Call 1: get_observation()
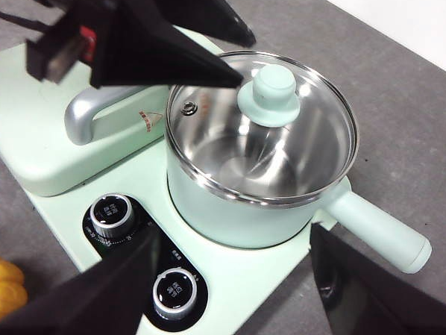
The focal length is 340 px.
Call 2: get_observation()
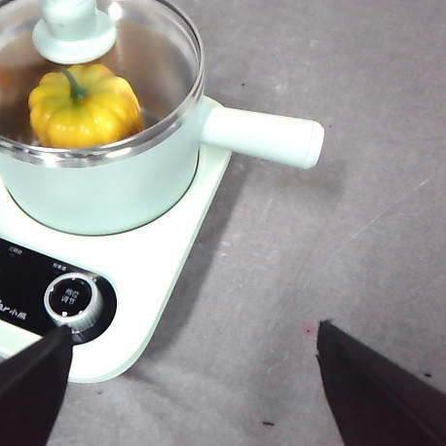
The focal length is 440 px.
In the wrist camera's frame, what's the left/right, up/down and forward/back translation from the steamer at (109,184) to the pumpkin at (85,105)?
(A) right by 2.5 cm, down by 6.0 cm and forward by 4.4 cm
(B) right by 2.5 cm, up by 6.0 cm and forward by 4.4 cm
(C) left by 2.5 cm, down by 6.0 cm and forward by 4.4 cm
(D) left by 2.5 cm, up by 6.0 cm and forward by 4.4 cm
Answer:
D
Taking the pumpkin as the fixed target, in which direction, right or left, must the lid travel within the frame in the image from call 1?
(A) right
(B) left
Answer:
B
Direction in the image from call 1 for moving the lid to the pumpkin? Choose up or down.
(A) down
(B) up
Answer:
A
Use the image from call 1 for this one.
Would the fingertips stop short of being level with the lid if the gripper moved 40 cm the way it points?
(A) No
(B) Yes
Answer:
A
